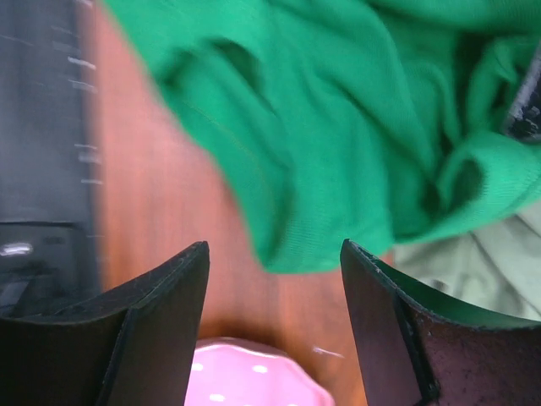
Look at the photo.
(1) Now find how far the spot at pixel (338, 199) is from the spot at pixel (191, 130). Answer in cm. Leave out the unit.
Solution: 9.5
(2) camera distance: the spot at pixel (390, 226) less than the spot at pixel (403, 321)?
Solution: nope
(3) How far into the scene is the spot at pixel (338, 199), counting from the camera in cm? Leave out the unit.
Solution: 19.4
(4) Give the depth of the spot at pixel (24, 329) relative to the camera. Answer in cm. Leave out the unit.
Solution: 4.3
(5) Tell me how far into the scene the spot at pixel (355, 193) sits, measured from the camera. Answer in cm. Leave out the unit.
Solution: 19.4
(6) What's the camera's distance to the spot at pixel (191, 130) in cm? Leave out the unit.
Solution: 19.4
